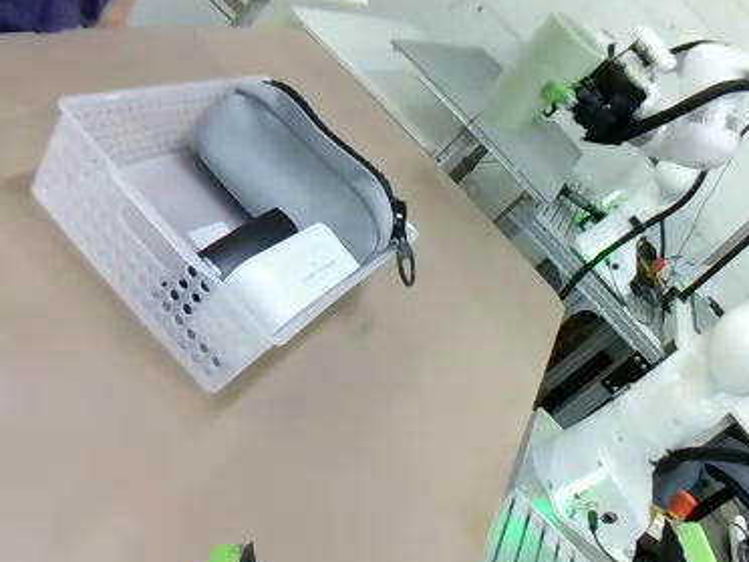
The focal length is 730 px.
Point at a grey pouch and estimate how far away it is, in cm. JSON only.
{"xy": [262, 137], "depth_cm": 61.2}
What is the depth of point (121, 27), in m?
0.69
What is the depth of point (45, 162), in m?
0.44
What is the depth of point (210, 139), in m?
0.61
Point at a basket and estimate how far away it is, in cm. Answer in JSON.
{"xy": [105, 188], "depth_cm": 42.6}
